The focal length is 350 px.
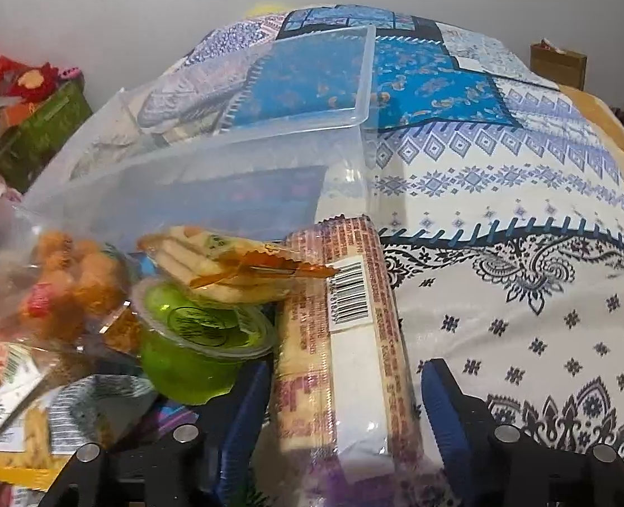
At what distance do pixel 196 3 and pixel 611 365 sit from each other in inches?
61.66

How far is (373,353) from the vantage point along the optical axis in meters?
0.10

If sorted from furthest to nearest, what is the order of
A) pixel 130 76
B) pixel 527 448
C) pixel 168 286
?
pixel 130 76 > pixel 168 286 > pixel 527 448

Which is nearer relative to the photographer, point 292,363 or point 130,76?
point 292,363

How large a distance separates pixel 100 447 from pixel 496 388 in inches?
4.83

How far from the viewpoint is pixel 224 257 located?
11.8 centimetres

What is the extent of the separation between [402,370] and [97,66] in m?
1.86

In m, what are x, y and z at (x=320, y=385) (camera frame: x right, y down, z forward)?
(0.002, 0.040, 0.099)

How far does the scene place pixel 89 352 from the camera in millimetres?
132

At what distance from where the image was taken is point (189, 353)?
11.3 cm

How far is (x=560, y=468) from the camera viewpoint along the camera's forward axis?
5.2 cm

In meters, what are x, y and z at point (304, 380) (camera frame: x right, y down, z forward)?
(-0.003, 0.039, 0.102)

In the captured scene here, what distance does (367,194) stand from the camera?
0.16 m

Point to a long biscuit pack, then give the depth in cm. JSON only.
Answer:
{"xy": [348, 360], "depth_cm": 10.3}

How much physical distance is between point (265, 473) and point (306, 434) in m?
0.03

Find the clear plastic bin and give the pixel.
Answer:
(242, 137)

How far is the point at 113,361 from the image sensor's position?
0.455ft

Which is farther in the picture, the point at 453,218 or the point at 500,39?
the point at 500,39

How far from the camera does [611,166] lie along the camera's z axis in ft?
0.59
